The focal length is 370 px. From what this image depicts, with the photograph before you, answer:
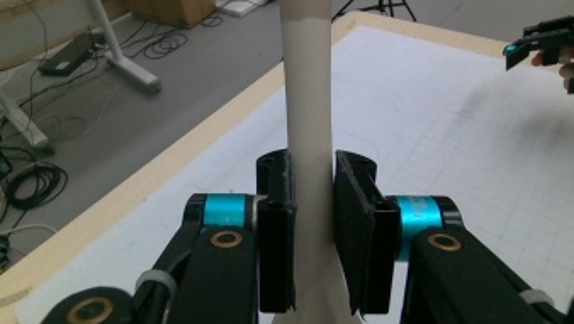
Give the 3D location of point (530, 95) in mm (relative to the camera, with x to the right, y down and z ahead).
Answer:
(395, -107, 605)

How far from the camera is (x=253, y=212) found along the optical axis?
8.0cm

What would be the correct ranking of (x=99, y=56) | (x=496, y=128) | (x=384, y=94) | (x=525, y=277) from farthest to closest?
(x=99, y=56), (x=384, y=94), (x=496, y=128), (x=525, y=277)

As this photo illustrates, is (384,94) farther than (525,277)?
Yes

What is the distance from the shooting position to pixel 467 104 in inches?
23.67

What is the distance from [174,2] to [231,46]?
50.6 centimetres

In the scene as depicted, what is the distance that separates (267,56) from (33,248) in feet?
4.566

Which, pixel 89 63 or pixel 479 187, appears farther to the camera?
pixel 89 63

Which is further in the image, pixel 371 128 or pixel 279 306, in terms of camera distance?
pixel 371 128

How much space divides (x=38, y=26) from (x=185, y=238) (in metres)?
2.043

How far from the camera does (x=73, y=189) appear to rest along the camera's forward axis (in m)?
1.425

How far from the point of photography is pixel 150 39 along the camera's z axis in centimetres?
225.2

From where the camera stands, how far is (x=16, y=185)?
1.452m

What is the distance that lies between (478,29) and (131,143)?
194.7 centimetres

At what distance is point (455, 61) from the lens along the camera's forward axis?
69.0cm

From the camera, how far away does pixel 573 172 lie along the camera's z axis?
48.9 cm

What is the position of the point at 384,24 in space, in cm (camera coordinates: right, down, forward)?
(21.6, -30.5, 82.4)

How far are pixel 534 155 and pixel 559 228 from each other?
12.1cm

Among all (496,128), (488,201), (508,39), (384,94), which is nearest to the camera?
(488,201)

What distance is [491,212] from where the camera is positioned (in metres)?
0.454

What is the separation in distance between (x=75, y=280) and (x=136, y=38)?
2196 mm

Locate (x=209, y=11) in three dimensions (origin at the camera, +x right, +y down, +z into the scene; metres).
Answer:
(-0.510, -0.995, 2.414)

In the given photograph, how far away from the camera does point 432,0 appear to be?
7.871 ft
